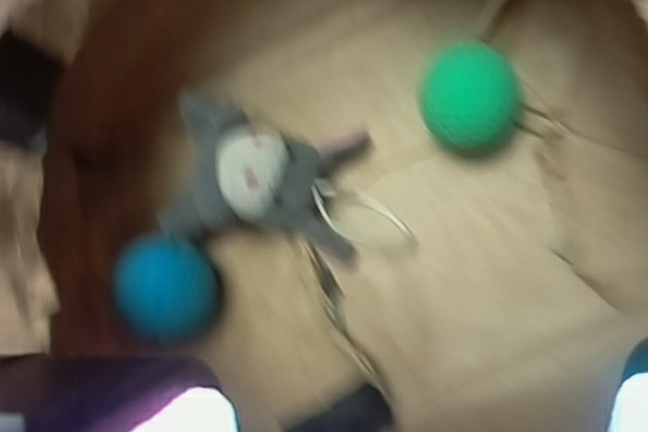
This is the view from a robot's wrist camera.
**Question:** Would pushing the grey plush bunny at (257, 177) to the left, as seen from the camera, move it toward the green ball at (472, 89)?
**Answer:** No.

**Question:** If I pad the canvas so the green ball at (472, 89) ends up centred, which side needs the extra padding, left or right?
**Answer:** Right.

